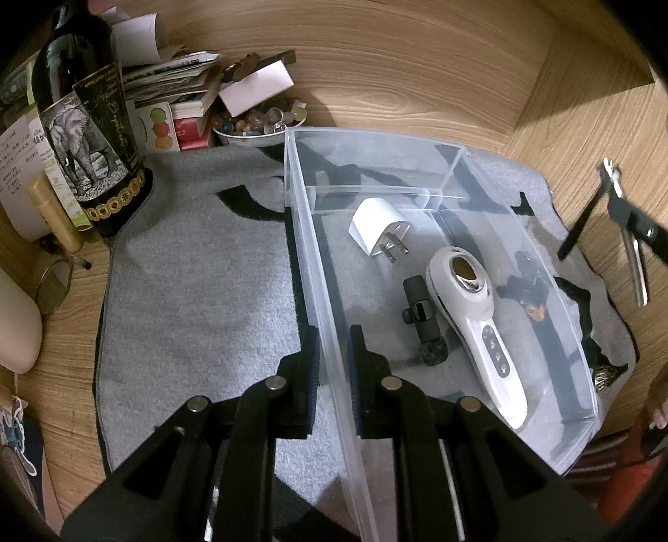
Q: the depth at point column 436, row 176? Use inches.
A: 8.7
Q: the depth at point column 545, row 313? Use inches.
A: 5.4
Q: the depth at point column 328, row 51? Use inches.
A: 9.1
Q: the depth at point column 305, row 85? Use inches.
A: 10.5
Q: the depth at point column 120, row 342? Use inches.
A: 5.2
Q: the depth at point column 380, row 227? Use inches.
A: 6.9
